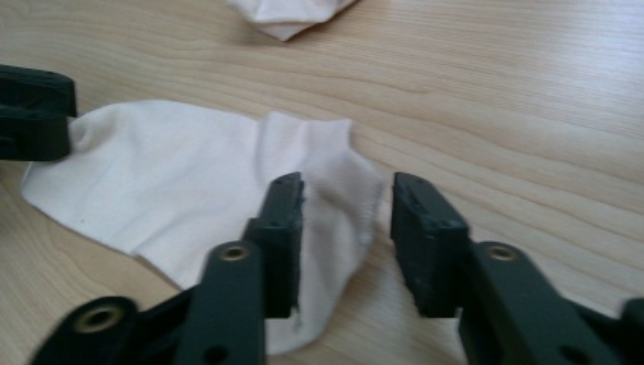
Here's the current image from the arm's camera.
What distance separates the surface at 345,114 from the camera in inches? About 6.0in from the camera.
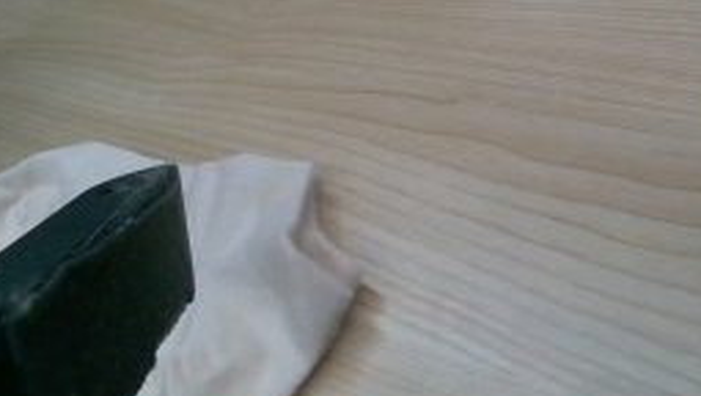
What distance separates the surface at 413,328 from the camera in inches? About 6.8in from the camera.
